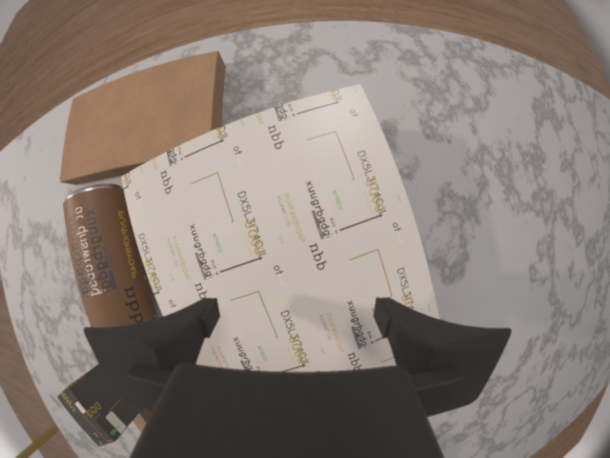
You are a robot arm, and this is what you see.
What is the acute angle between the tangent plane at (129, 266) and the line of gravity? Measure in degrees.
Roughly 11 degrees.
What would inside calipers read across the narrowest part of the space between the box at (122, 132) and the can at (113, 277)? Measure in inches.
Roughly 0.6 in.
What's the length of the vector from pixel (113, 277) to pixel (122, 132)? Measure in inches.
Roughly 5.0 in.
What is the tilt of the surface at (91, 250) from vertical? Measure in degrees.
Roughly 65 degrees.
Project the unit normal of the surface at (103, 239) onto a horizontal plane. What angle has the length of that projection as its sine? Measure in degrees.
Roughly 47 degrees.
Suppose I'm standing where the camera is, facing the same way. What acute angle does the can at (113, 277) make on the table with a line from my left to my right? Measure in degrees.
Roughly 76 degrees.
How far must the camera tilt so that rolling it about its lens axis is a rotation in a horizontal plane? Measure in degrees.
Roughly 2 degrees.
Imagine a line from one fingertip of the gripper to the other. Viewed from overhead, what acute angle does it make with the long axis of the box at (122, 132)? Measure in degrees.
Roughly 2 degrees.
